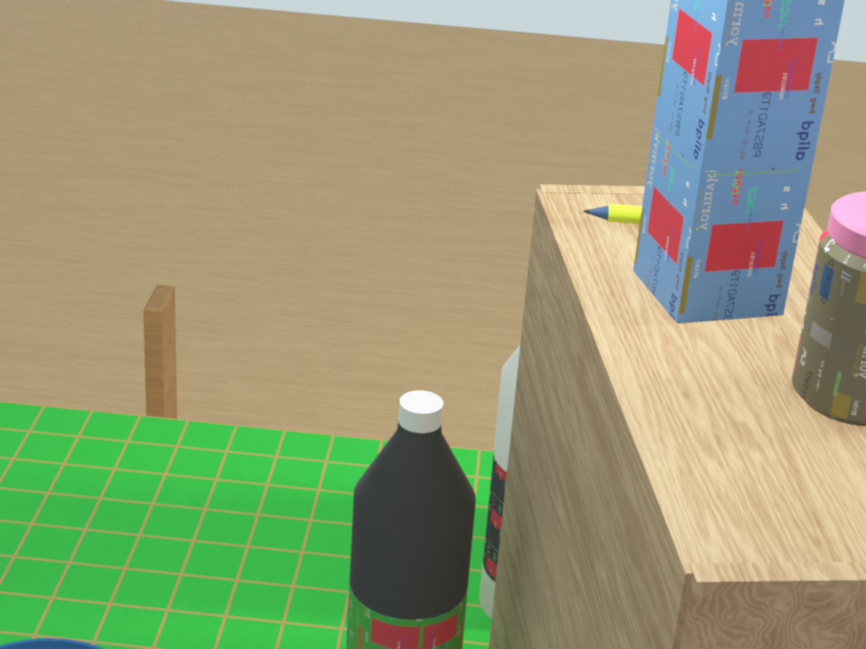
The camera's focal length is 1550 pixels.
- am i right that point x=505, y=613 is further from camera than point x=100, y=149
- nope
- depth of point x=501, y=317
Roughly is fine.
- The distance from the camera to point x=501, y=317 is 3.6m.
- How far back from the lens is the bottle at x=411, y=538? Roughly is fine.
- From the lens, the bottle at x=411, y=538 is about 1.1m away.
- Compute the depth of point x=373, y=36 in camera coordinates. Roughly is fine.
- Looking through the camera, point x=373, y=36 is about 5.4m away.
- Point x=18, y=59 is how far from the camera? Roughly is fine.
- The distance between the lens and point x=18, y=59 is 5.0m.
- Identify whichever of point x=704, y=451 and point x=316, y=153 lies farther from the camera.
- Between point x=704, y=451 and point x=316, y=153, the object deeper in the scene is point x=316, y=153.
